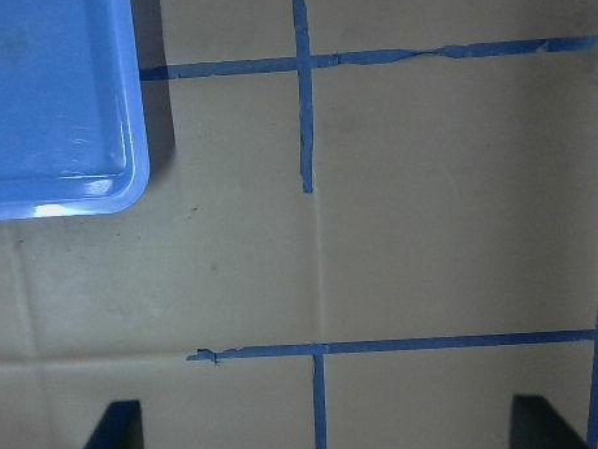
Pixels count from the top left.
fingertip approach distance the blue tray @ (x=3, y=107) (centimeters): 32
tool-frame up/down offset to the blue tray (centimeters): up by 9
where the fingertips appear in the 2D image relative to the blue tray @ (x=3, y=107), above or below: below
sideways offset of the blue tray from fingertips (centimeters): left by 23
